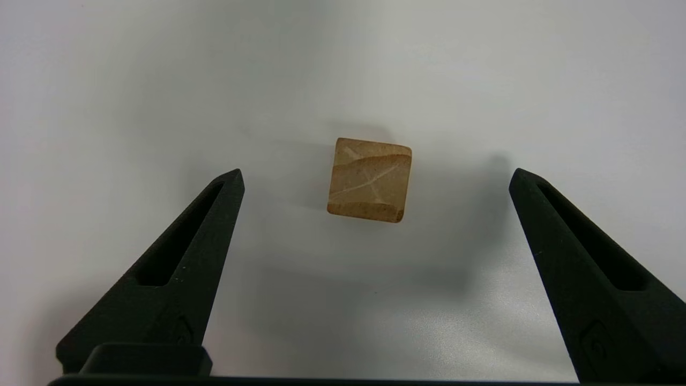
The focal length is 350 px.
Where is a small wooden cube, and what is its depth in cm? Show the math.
Location: (370, 179)
Opposite edges: (331, 174), (408, 185)
Apparent size = √((408 - 331)² + (185 - 174)²) = 78 px
Real size ≈ 2.4 cm
Depth = focal length · real size / apparent size = 350 · 2.4 / 78 = 10.8 cm
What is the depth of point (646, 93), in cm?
13.5
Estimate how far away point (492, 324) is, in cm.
13.9
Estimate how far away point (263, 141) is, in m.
0.15
